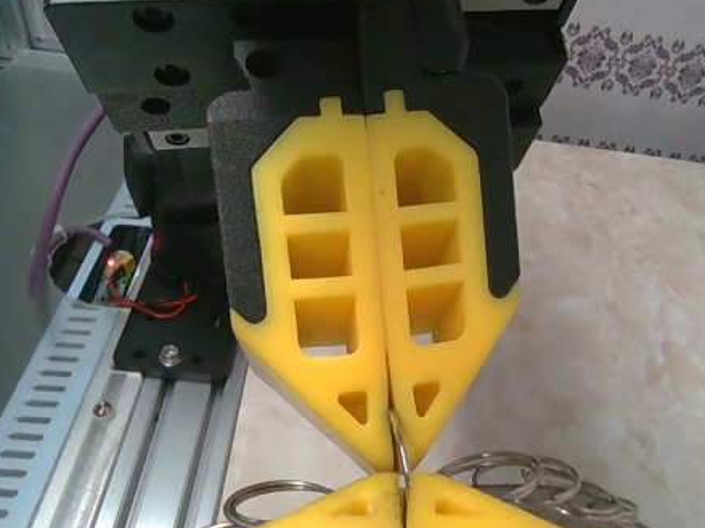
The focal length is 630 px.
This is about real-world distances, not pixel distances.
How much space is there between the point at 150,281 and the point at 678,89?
599mm

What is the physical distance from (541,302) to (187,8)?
41.7 cm

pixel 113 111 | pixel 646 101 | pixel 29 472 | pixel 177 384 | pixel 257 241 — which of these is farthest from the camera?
pixel 646 101

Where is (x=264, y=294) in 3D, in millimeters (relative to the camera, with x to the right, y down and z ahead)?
(-14, 5, 107)

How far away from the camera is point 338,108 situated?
0.11 meters

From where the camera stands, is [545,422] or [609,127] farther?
[609,127]

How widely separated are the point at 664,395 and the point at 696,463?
0.171ft

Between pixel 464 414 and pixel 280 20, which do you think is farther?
pixel 464 414

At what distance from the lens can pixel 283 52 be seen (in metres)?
0.11

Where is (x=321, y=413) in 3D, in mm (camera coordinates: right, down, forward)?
(-5, 25, 107)

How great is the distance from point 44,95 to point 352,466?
0.47m

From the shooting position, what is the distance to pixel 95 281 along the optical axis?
452 millimetres

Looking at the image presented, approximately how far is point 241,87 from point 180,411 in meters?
0.29

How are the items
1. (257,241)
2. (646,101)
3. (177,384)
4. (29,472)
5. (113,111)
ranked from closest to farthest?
1. (257,241)
2. (113,111)
3. (29,472)
4. (177,384)
5. (646,101)

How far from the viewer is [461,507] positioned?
7.9cm

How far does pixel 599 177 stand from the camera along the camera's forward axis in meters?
0.62

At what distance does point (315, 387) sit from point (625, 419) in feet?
1.20

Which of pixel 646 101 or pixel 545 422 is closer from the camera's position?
pixel 545 422

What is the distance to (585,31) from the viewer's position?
2.127 feet

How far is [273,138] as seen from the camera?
10.8 cm

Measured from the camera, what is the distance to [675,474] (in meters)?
0.38

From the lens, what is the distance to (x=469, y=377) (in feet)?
0.36

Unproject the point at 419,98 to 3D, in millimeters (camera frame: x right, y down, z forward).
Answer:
(12, -28, 108)
